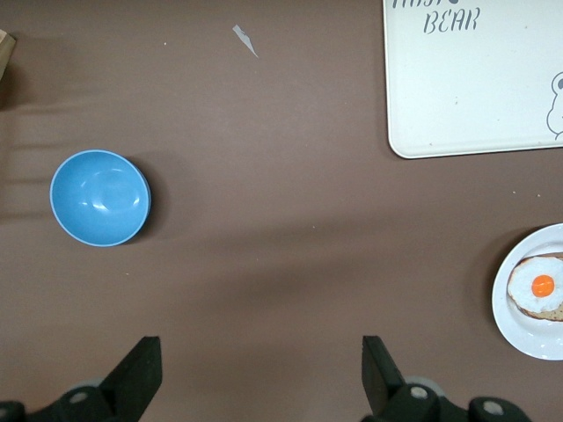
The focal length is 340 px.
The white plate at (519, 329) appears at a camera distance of 54.4 centimeters.
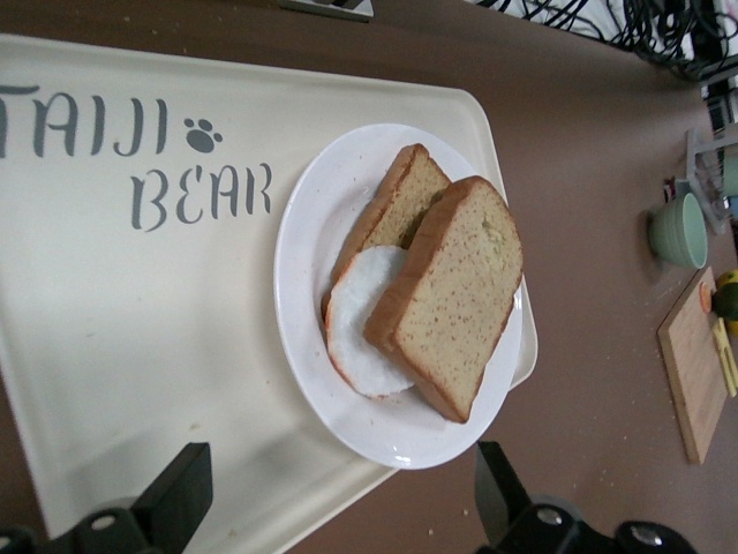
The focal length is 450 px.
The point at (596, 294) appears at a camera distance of 55.5 centimeters.
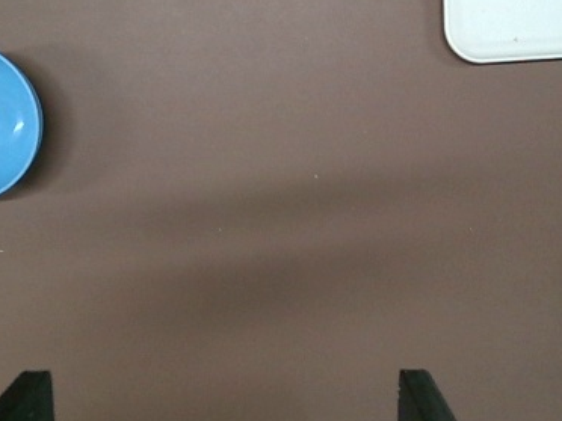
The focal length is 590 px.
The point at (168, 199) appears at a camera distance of 53.8 centimeters.
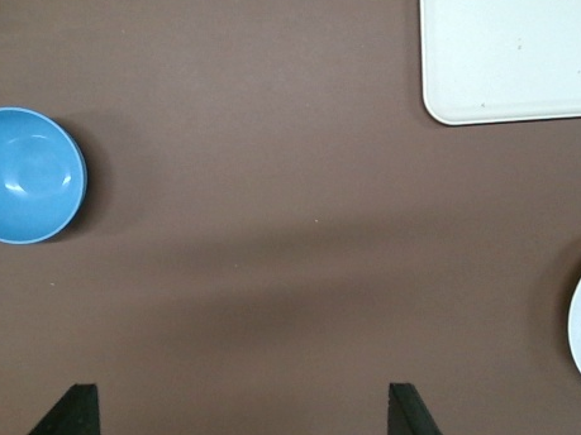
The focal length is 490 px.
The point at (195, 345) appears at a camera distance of 55.6 centimeters.
